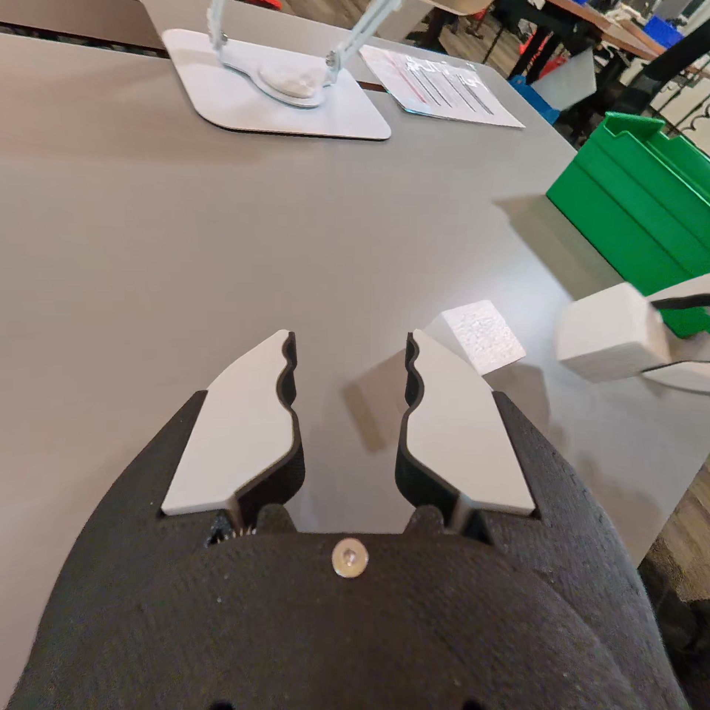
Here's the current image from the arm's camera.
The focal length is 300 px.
| camera-to-point column 135, row 152 distance | 23.3 cm |
| the foam cube seen at column 484, row 336 observed depth | 19.2 cm |
| point column 259, row 175 observed depth | 26.6 cm |
